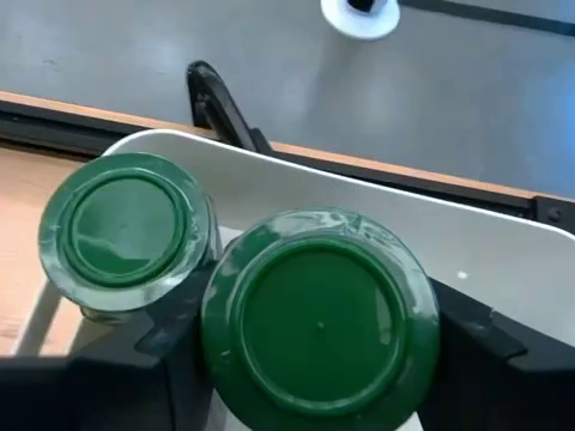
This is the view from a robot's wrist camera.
Range to the green-lidded jar near (319, 317), in millimeters?

71mm

From where this photo was taken, how far away is the point at (500, 204), in millimeters?

229mm

What's the camera depth reading for the point at (243, 163), in millimeters?

167mm

how far away is the green-lidded jar near (319, 317) from the point at (158, 140)
Measure in millimeters.

110mm

How much further from the lens than the point at (235, 254) is the point at (11, 295), in millimeters?

115mm

depth from camera for the point at (31, 217)
Measure in millimeters.

206mm

What depth would a depth sensor at the camera report for the point at (544, 338), in millimeters?

67mm

Please report the distance between the lens and the point at (158, 140). Measure in millimeters.

151mm

